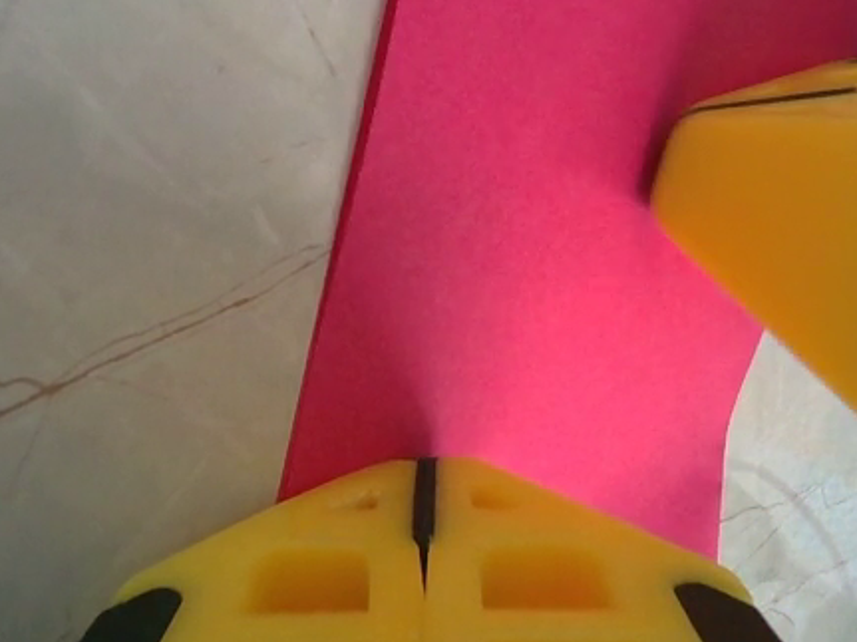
To line the gripper up with the sheet located at <587, 124>, it should move 0.019 m right and 0.040 m up.
